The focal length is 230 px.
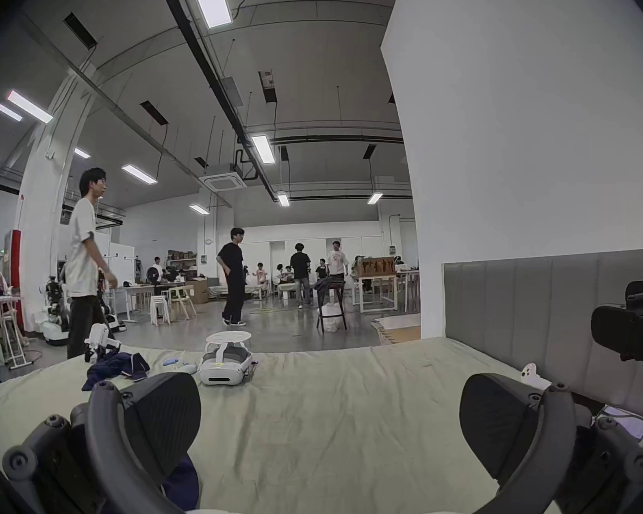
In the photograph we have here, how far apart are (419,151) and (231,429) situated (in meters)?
1.707

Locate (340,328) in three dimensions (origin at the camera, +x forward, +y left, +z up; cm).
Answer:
(321.0, -26.8, -102.8)

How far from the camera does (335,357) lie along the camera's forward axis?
0.925 m

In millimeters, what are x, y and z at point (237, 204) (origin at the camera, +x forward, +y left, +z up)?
(7761, 2975, 1857)

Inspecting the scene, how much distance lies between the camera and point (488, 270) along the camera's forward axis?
730mm

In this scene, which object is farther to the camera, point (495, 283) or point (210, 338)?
point (210, 338)

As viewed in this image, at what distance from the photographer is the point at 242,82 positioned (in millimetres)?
4229

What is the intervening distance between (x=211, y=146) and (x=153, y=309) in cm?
499.2

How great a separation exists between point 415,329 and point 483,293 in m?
2.192

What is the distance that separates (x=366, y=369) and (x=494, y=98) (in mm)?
1177

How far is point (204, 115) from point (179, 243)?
4.486 metres

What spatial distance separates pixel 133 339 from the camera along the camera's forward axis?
2.470 meters

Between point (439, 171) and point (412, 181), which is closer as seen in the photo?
point (439, 171)

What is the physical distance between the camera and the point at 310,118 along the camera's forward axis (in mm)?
5526

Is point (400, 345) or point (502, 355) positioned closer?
point (502, 355)

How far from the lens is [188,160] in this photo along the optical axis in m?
6.411

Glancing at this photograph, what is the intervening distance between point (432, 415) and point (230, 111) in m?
4.469

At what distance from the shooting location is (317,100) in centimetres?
499.3

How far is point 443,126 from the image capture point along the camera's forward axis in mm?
1016

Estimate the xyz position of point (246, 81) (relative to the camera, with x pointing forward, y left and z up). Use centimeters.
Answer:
(424.7, 177.1, 410.8)

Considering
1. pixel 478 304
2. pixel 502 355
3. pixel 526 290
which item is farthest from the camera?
pixel 478 304

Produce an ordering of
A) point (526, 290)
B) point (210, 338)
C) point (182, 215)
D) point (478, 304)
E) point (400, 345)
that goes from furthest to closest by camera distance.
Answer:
point (182, 215)
point (210, 338)
point (400, 345)
point (478, 304)
point (526, 290)

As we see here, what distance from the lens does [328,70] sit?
13.500 ft
